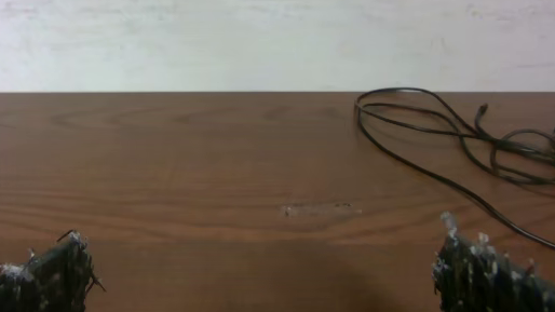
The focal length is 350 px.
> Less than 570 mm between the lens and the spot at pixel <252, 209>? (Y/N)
Y
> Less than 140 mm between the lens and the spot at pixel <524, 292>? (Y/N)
Y
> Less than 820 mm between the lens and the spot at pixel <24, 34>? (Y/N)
Y
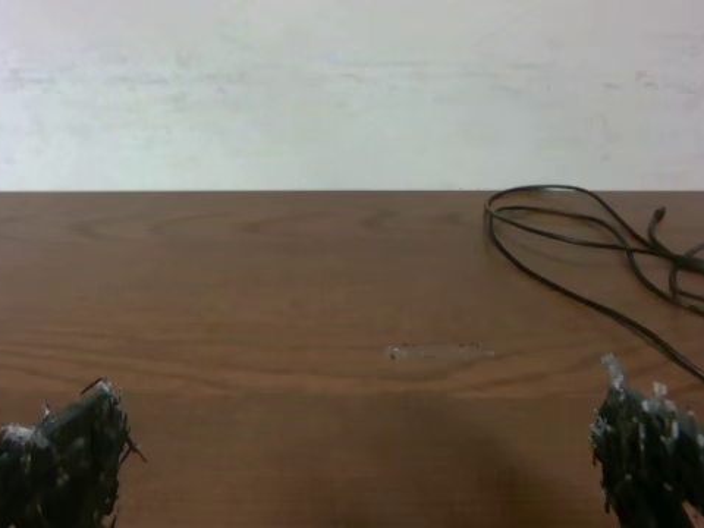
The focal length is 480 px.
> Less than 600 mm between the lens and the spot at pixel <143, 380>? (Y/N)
Y
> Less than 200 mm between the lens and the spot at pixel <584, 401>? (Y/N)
N
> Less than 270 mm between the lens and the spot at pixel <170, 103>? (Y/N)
N
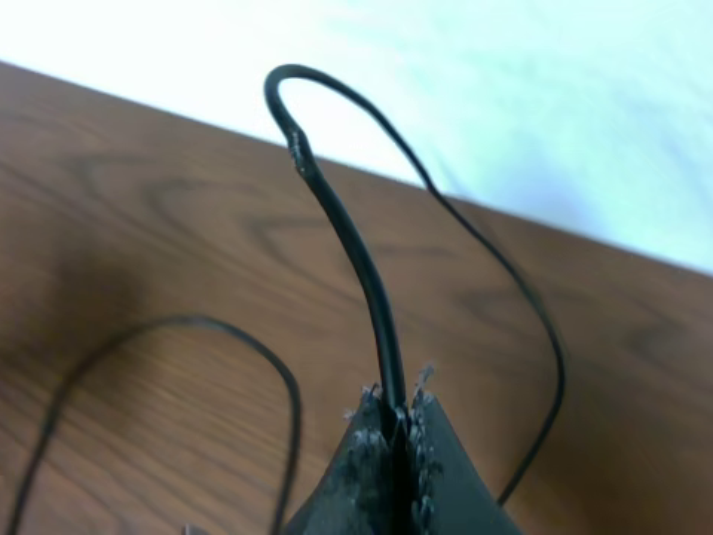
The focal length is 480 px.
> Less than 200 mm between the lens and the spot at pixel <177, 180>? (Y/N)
N
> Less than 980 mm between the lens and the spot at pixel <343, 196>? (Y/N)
Y
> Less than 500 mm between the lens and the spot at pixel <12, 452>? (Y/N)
Y
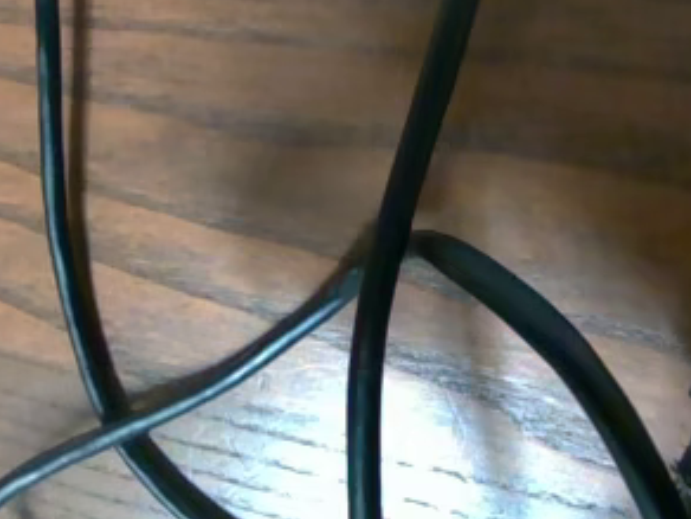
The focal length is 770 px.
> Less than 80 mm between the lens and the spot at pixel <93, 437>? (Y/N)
N
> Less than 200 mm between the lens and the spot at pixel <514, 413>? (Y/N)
Y
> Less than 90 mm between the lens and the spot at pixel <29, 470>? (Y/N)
N
